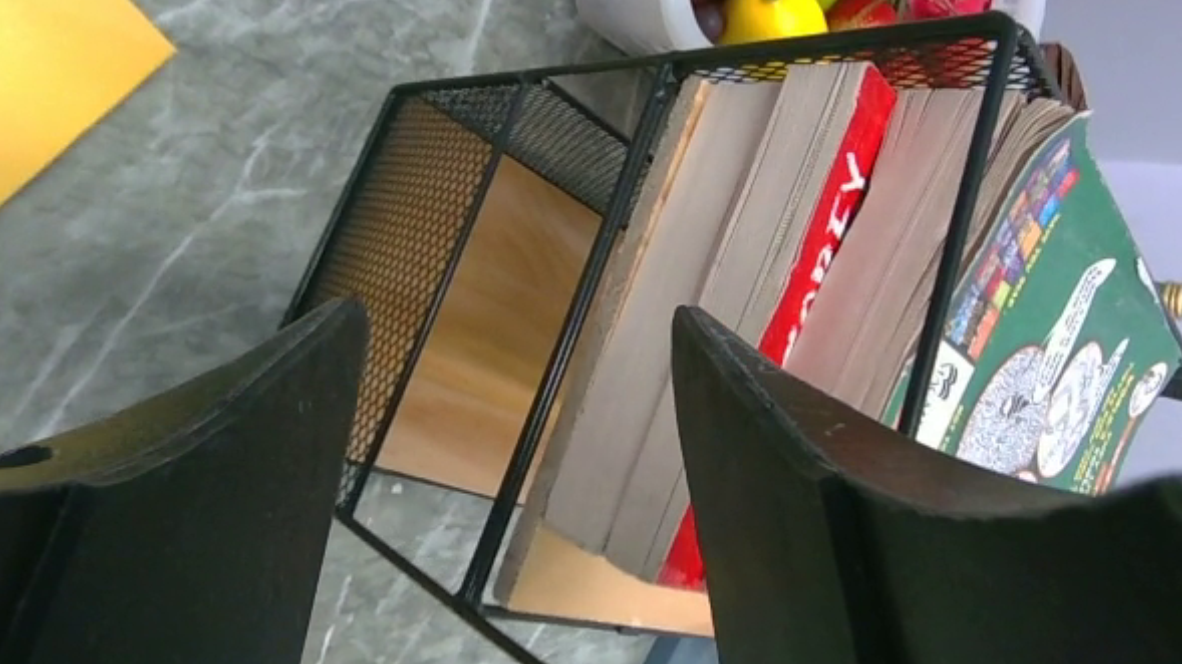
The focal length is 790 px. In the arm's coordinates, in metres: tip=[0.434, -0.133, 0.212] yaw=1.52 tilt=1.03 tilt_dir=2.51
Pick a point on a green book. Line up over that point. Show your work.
Green book: pixel (1060, 350)
Spot straight below the gripper: (183, 238)
Error right in the image: about 0.155 m
Error up in the image: about -0.021 m
Image right, in the arm's axes = (cos(yaw), sin(yaw)) = (cos(1.52), sin(1.52)) = (0.051, 0.999)
Image up, in the arm's axes = (-sin(yaw), cos(yaw)) = (-0.999, 0.051)
Move = error right * image right + error up * image up = 0.155 * (0.051, 0.999) + (-0.021) * (-0.999, 0.051) = (0.029, 0.154) m
Goal = tip + move = (0.434, -0.133) + (0.029, 0.154) = (0.463, 0.021) m
Distance to move = sqrt(0.029^2 + 0.154^2) = 0.157 m
Already lined up (within 0.02 m)? 0.157 >= 0.02, so no
